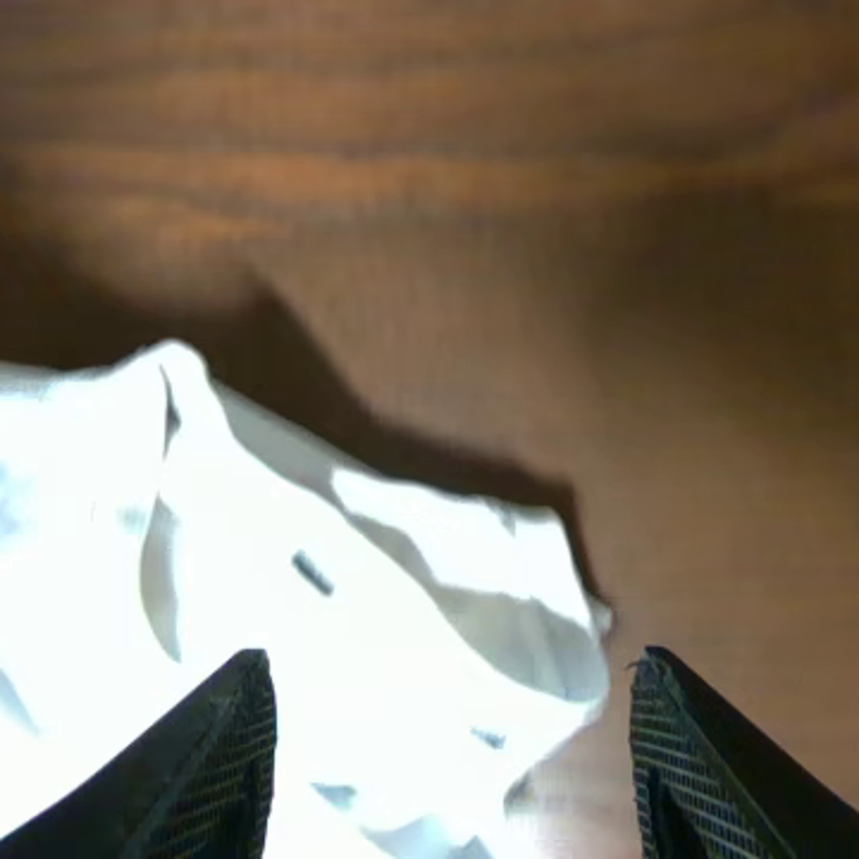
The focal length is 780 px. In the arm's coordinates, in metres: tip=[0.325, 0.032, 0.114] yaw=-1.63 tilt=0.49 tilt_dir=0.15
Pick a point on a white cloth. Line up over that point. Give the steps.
White cloth: at (413, 657)
Where the gripper would land: (500, 578)
Error right in the picture ~ -0.020 m
Error up in the picture ~ -0.017 m
Picture right, in the arm's axes = (cos(yaw), sin(yaw)) = (cos(-1.63), sin(-1.63)) = (-0.059, -0.998)
Picture up, in the arm's axes = (-sin(yaw), cos(yaw)) = (0.998, -0.059)
Move = error right * picture right + error up * picture up = -0.020 * (-0.059, -0.998) + (-0.017) * (0.998, -0.059) = (-0.016, 0.021) m
New position = tip + move = (0.325, 0.032) + (-0.016, 0.021) = (0.309, 0.053) m
Distance to move = sqrt((-0.016)**2 + 0.021**2) = 0.026 m
Lined up already (within 0.02 m)? 0.026 >= 0.02, so no
